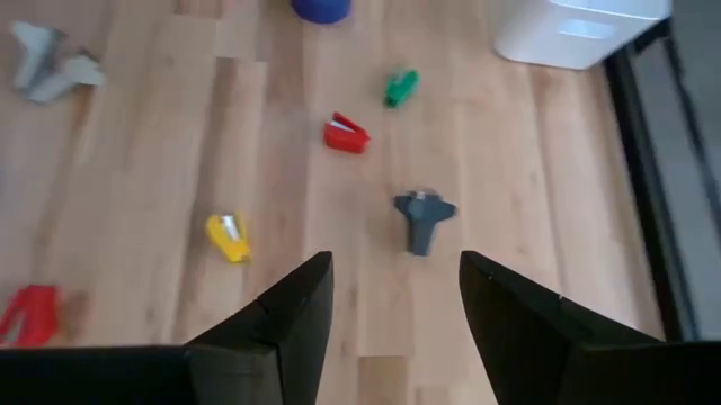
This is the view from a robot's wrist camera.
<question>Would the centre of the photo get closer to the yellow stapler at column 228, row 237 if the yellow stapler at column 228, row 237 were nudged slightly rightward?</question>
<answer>yes</answer>
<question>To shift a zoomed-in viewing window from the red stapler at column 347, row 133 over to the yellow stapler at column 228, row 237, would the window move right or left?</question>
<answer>left</answer>
